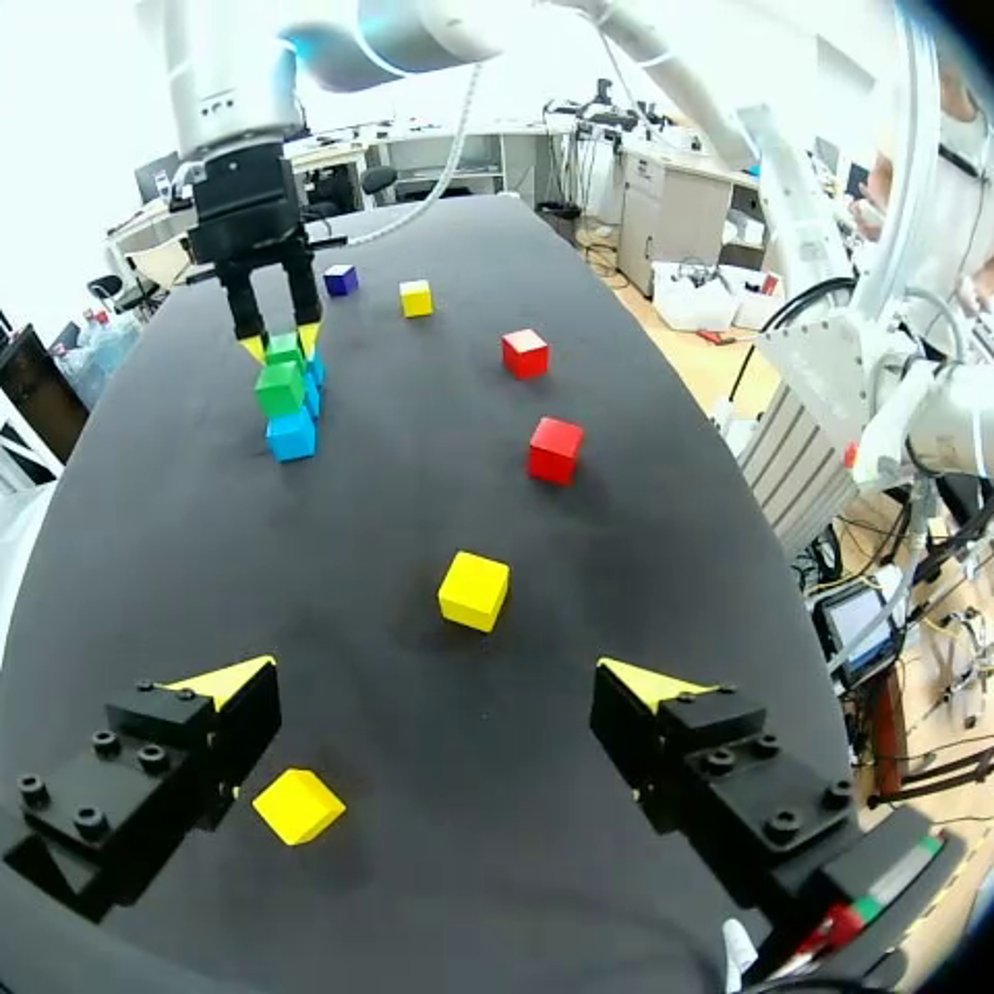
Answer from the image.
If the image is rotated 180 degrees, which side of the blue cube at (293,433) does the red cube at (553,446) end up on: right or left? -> left
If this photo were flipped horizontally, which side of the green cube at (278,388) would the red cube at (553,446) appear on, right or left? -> left
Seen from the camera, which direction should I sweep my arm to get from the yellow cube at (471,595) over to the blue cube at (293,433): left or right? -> left
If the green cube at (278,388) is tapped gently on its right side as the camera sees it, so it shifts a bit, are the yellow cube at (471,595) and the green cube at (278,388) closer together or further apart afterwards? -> further apart
